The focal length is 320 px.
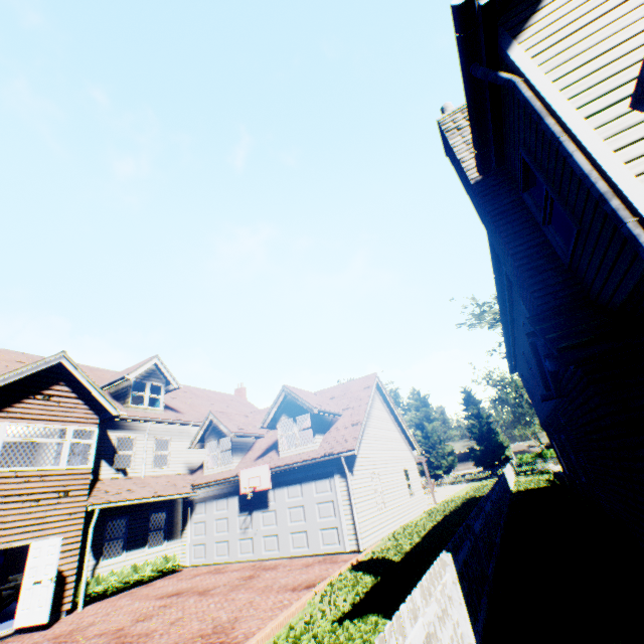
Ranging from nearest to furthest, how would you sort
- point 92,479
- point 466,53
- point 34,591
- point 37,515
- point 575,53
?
point 575,53 < point 466,53 < point 34,591 < point 37,515 < point 92,479

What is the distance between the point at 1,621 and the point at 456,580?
52.2 feet

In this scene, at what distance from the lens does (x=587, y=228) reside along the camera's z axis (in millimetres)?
3715

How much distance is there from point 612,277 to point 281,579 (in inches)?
479

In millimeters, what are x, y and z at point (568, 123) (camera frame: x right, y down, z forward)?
(2461, -1988, 3221)

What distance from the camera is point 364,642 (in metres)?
5.39

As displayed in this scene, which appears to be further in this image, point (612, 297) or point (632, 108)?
point (612, 297)

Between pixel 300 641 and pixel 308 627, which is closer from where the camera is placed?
pixel 300 641

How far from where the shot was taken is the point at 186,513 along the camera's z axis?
16.7 m

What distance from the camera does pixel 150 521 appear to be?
15766 mm

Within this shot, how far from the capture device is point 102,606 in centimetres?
1138

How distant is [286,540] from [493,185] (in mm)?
14835

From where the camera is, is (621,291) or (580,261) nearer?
(621,291)

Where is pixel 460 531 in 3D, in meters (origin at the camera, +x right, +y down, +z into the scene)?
(2.48, 3.76, 5.77)

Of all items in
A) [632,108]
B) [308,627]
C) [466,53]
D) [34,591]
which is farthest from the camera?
[34,591]

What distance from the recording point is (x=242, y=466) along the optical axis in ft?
53.1

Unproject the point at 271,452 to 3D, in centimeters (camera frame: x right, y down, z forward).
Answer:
(-255, 654, 1616)

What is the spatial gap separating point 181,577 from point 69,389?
922cm

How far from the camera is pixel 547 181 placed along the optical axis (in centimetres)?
422

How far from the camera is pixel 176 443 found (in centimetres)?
1802

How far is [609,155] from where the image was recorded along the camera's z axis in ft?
9.62

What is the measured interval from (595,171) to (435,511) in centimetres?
2011

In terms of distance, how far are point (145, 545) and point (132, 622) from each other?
673cm
